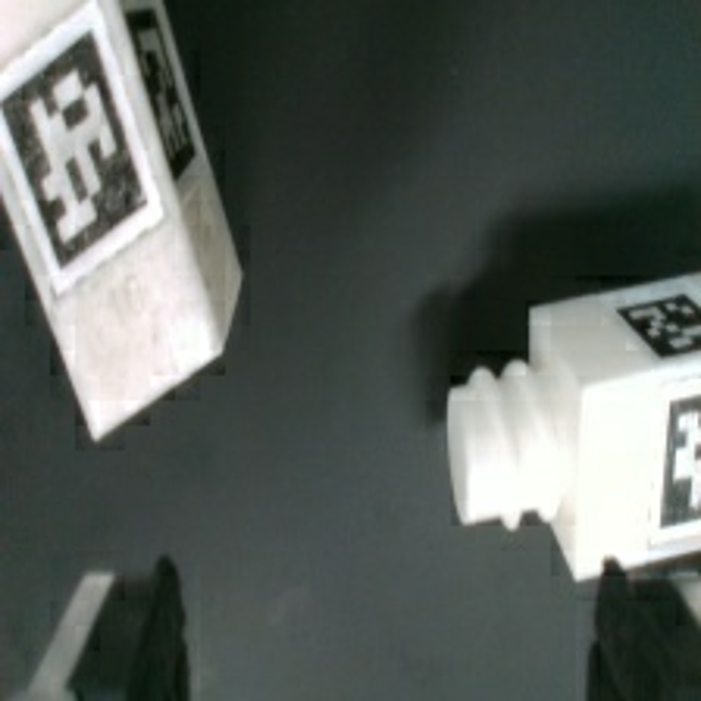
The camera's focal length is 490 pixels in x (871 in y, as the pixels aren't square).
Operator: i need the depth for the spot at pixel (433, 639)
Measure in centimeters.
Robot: roughly 16.0 centimeters
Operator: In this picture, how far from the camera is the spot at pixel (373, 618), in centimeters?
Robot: roughly 15.6 centimeters
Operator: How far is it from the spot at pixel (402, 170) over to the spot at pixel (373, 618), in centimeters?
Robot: roughly 7.9 centimeters
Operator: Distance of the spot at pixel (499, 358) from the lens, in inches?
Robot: roughly 5.6 inches
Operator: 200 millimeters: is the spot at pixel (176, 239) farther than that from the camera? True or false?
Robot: false
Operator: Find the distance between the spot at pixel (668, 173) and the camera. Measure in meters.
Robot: roughly 0.134 meters
